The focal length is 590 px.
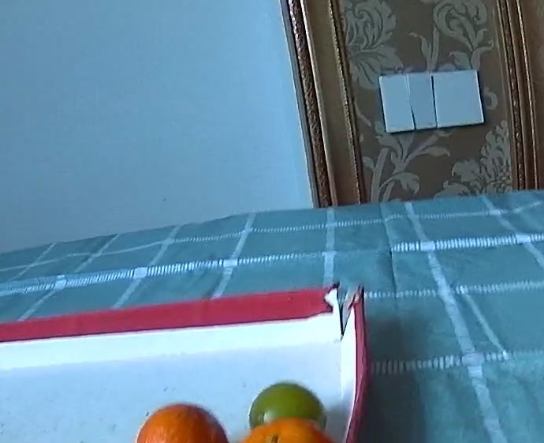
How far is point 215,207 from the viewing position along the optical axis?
938 mm

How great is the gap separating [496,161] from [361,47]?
290 millimetres

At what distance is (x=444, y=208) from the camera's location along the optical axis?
621 mm

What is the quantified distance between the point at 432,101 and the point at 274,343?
650 mm

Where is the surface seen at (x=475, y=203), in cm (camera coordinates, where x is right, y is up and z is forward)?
(22.2, 2.6, 62.2)

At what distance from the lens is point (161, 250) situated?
2.008ft

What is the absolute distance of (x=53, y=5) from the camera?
84.5 cm

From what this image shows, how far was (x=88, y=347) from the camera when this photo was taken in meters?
0.370

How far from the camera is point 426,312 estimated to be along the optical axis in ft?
1.252

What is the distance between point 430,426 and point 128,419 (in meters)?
0.159

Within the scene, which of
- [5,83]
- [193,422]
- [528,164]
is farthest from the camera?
[528,164]

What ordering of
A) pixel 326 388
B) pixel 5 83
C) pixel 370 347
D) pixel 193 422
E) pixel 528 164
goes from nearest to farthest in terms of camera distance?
pixel 193 422
pixel 326 388
pixel 370 347
pixel 5 83
pixel 528 164

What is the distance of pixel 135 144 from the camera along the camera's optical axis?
90.6 centimetres

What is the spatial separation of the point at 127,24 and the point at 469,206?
57.4cm

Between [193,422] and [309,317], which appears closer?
[193,422]

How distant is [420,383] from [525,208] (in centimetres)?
36.0

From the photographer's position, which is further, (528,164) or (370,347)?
(528,164)

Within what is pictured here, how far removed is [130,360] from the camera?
362 mm

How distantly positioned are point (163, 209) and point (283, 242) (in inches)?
15.78

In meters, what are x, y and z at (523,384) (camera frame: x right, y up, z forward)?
(0.134, -0.080, 0.281)

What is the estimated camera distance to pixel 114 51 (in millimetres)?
870

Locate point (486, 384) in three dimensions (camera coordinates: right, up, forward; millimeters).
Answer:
(113, -81, 286)

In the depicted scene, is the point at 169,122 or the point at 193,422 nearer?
the point at 193,422
